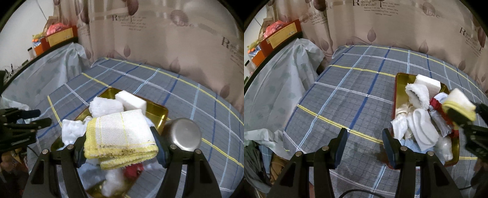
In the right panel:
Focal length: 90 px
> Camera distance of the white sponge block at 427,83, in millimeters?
184
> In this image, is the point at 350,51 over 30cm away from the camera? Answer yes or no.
yes
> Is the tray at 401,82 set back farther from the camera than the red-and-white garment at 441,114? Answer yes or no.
yes
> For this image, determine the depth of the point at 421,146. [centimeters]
13.8
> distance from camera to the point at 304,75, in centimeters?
60.2
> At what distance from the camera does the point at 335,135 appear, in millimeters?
206
